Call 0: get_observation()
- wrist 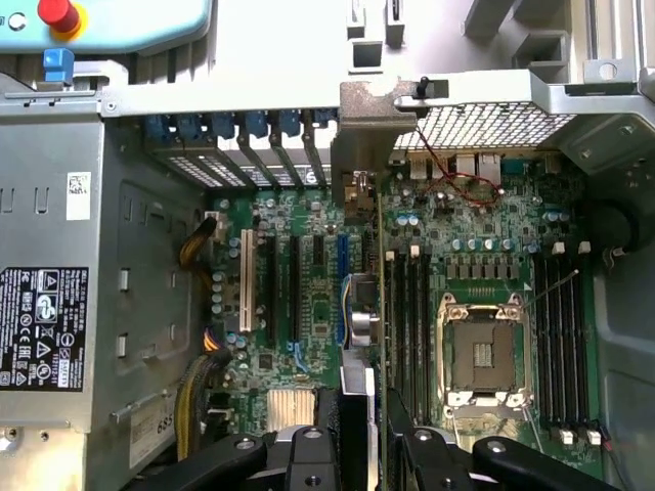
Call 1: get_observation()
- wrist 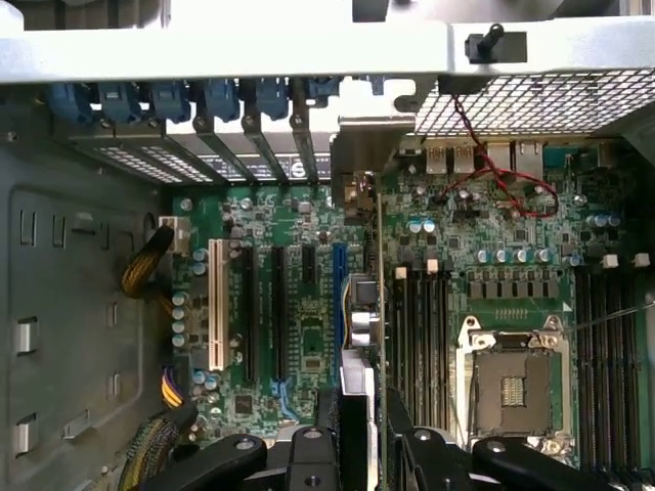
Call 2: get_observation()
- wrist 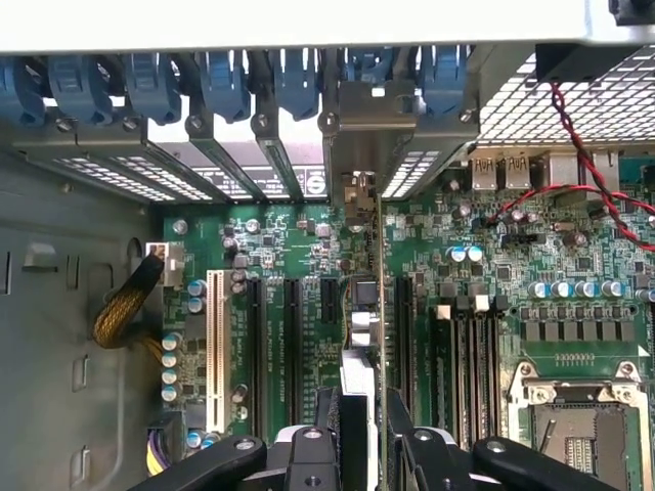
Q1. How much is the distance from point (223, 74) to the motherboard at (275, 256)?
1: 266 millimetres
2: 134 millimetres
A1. 2

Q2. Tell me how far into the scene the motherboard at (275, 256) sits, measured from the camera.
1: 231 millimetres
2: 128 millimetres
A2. 1

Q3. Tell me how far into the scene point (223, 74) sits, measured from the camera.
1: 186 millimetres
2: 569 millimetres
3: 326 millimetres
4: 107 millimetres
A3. 4

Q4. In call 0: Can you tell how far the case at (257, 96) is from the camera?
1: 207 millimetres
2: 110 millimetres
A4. 1

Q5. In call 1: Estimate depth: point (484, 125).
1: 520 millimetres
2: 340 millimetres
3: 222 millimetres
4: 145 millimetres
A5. 3

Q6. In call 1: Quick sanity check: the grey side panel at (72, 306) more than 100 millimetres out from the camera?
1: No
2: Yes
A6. 2

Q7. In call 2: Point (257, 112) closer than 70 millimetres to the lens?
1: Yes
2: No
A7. 2

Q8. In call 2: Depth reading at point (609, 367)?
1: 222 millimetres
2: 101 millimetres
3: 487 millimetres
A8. 1

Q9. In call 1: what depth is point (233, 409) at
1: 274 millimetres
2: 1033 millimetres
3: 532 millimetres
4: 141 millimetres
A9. 1

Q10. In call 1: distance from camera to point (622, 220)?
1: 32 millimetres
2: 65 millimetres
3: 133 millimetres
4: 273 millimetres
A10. 4

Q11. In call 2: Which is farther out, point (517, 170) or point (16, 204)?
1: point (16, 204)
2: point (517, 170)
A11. 2

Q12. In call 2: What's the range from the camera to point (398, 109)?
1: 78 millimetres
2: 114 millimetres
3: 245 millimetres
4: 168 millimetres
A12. 2

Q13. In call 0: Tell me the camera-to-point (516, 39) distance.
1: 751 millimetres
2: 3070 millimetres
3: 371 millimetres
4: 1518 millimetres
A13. 3

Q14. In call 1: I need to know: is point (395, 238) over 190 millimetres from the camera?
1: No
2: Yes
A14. 2

